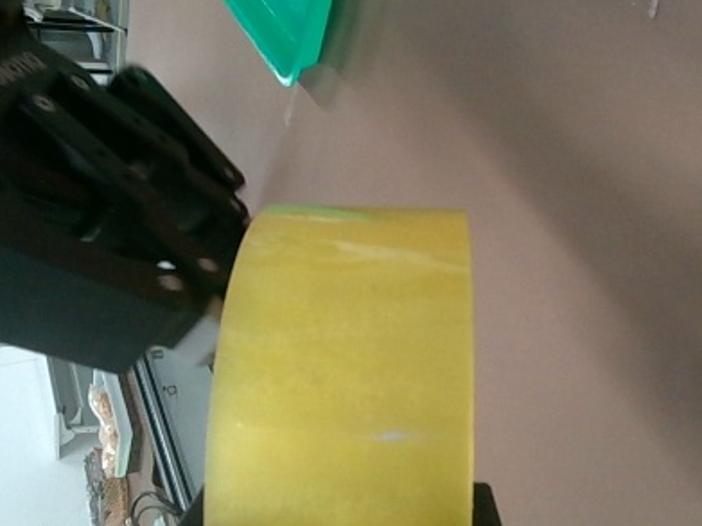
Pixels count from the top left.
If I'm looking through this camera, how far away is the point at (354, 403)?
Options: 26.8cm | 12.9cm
12.9cm
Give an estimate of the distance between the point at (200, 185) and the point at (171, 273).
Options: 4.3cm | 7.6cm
4.3cm
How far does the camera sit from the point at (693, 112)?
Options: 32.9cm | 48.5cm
32.9cm
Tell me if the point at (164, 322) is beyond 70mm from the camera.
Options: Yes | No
Yes
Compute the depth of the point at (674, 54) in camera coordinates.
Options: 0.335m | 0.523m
0.335m
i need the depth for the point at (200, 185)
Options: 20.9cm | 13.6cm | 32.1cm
20.9cm
